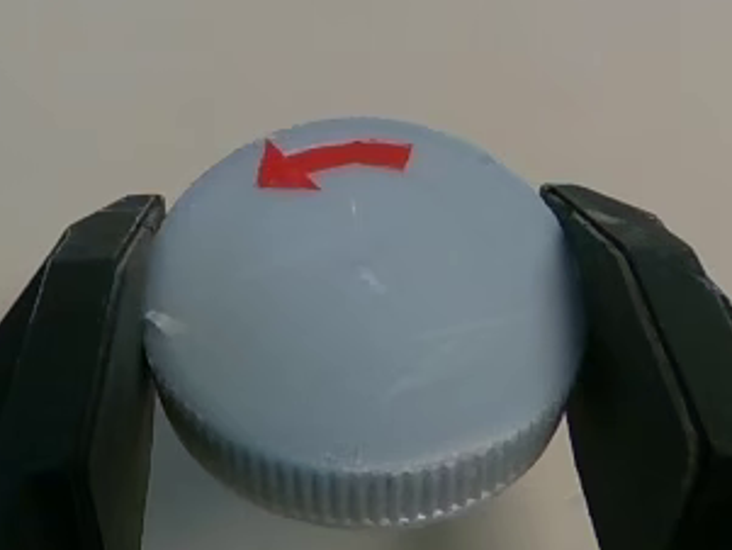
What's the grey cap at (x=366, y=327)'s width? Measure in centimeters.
about 4.9 cm
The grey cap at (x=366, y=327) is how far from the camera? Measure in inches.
about 4.1 in
